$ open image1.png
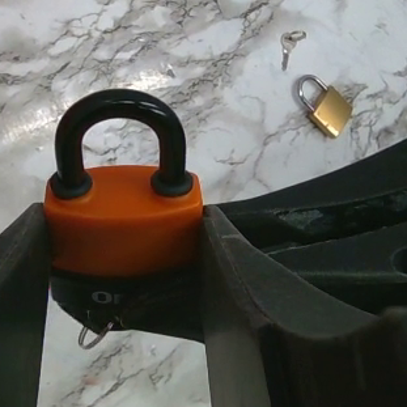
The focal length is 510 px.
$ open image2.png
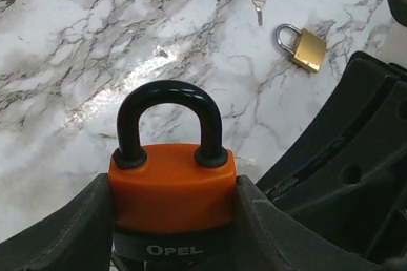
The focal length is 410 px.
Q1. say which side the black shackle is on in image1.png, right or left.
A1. left

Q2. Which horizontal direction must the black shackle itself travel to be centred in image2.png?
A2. right

